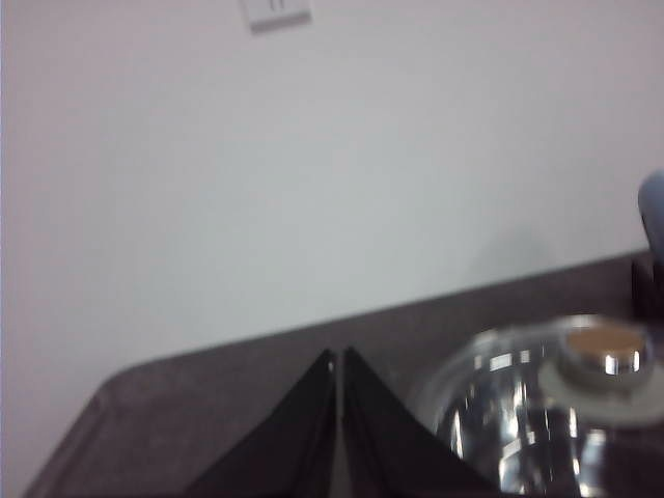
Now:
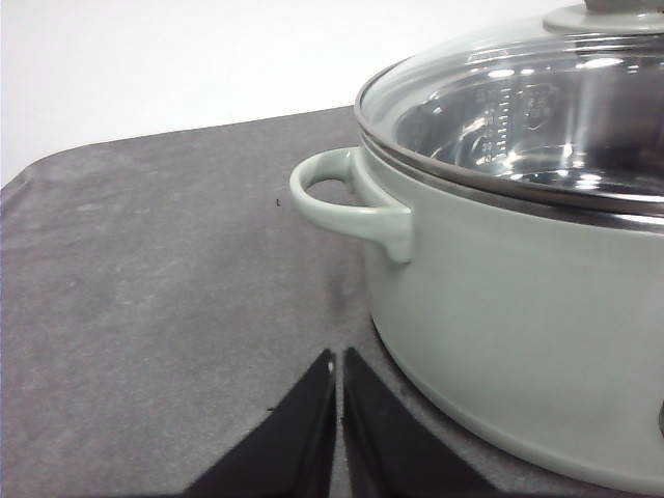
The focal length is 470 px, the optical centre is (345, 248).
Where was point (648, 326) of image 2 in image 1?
out of view
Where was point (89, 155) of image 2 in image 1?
[154, 373]
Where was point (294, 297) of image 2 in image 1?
out of view
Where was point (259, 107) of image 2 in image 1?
[302, 318]
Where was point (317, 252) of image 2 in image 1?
out of view
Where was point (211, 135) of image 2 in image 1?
[260, 347]
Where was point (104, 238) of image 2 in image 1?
[174, 482]
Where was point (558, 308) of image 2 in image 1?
out of view
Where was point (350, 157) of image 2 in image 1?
hidden
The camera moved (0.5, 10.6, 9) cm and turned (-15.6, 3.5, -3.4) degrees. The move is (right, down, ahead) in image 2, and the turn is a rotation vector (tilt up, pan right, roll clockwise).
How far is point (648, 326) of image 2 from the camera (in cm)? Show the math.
Match in image 1: out of view, so can't triangulate
Depth by eye ≈ 13.6 cm
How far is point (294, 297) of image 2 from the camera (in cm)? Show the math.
Match in image 1: out of view, so can't triangulate
Depth by eye ≈ 34.4 cm
